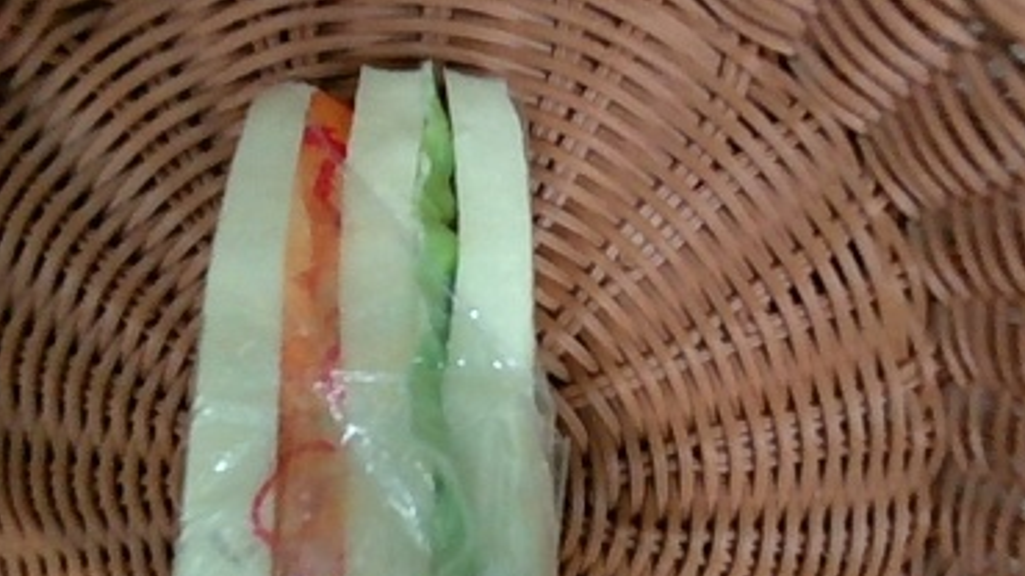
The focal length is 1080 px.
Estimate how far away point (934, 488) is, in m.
0.219
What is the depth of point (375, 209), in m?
0.165
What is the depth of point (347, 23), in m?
0.202
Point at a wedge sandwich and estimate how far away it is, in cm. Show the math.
Pixel: (364, 560)
Endpoints: (180, 515), (554, 524)
Size in the image = sqrt((554 - 180)**2 + (524 - 515)**2) = 374 px
True size ~ 5.4 cm
Depth = focal length * true size / size in the image = 1080 * 5.4 / 374 = 15.6 cm
